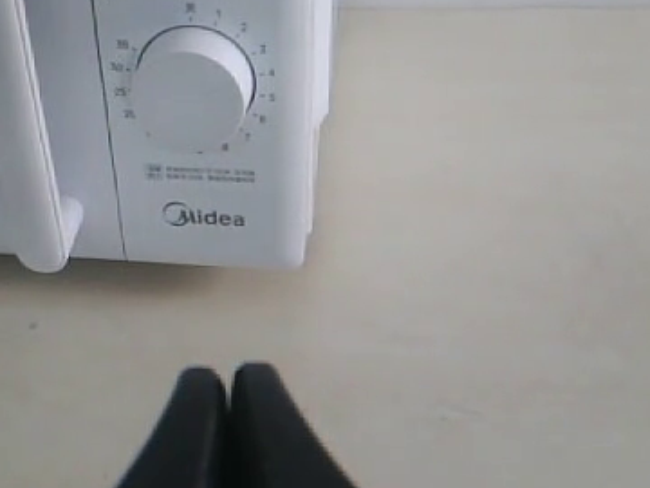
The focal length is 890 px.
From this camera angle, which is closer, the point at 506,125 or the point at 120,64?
the point at 120,64

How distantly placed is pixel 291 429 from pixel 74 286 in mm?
325

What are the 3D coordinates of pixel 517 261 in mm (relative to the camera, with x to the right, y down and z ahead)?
(90, 8, 435)

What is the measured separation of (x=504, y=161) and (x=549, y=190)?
0.033 meters

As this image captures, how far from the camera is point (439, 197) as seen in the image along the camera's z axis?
1.551ft

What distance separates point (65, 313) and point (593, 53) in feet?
1.301

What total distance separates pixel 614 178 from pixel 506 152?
57mm

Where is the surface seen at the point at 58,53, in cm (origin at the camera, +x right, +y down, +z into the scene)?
(-10.2, -7.3, 33.1)

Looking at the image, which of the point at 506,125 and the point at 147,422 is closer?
the point at 147,422

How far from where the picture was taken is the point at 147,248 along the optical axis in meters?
0.386

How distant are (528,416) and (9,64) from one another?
0.234 m

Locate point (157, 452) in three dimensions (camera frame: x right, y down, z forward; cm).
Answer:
(-1.8, 2.2, 9.4)

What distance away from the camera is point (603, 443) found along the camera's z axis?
1.152 ft

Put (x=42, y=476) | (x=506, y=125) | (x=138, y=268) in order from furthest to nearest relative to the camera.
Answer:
(x=506, y=125)
(x=138, y=268)
(x=42, y=476)

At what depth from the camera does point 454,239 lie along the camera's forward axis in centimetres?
44.6

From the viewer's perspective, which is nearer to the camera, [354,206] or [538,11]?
[354,206]

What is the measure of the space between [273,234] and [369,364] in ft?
0.219

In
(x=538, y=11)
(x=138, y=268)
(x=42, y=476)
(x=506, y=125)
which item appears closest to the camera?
(x=42, y=476)

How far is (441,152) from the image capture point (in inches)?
19.97

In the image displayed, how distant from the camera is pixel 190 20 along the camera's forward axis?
31.3 centimetres

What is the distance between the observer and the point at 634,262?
43.7cm

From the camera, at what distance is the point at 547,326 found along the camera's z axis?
1.312 feet

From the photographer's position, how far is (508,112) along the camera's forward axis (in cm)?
54.5
